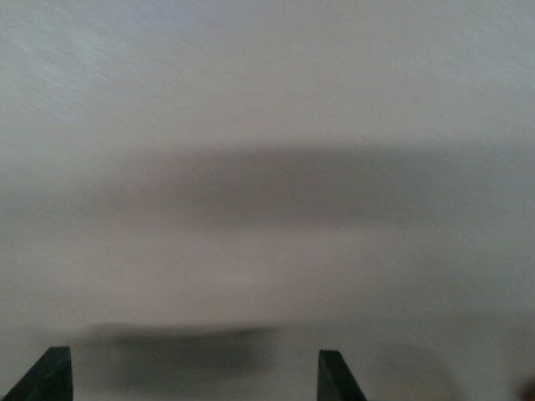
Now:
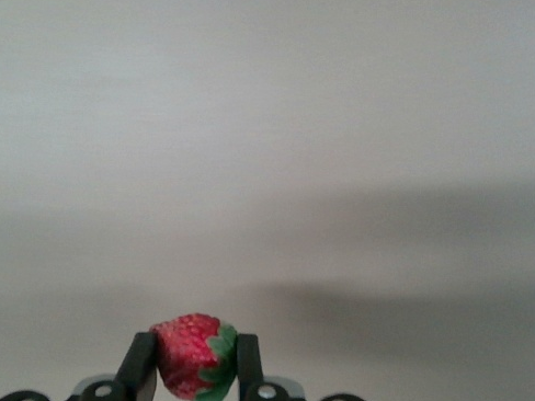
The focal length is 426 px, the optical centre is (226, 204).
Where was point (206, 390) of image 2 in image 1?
moved
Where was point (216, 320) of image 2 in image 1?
moved
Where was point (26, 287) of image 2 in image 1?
out of view
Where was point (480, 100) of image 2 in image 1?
[230, 38]
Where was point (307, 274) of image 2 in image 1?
out of view
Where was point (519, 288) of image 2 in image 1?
[281, 310]
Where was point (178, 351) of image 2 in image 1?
moved
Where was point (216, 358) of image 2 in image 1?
moved
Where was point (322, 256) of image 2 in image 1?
[14, 264]
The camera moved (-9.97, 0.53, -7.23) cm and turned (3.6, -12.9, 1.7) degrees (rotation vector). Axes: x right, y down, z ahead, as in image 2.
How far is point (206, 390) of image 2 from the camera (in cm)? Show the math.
Same point in image 1: it moved, so can't triangulate
Estimated depth ≈ 14.5 cm
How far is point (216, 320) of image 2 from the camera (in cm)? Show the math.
Same point in image 1: it moved, so can't triangulate
Estimated depth ≈ 15.2 cm
